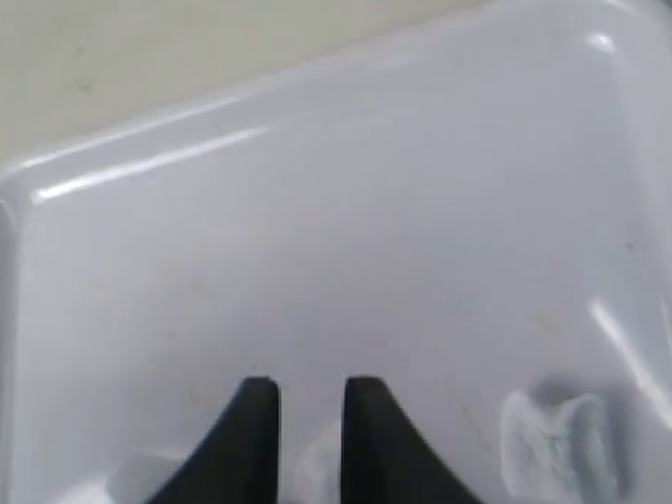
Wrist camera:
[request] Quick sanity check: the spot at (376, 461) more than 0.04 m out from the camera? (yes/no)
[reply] Yes
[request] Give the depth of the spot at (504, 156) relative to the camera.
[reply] Approximately 0.21 m
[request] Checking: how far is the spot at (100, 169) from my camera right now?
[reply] Approximately 0.27 m
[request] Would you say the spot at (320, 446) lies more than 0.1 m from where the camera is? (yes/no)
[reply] Yes
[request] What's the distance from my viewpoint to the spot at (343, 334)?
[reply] Approximately 0.22 m
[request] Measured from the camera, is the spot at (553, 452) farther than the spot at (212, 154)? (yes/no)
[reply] No
